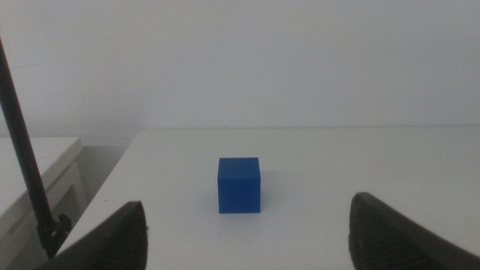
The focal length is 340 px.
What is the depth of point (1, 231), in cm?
42.1
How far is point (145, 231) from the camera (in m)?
0.117
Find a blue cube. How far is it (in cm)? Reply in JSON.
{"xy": [238, 169], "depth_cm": 41.8}
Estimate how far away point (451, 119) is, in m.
0.643
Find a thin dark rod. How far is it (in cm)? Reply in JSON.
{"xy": [10, 105], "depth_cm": 39.9}
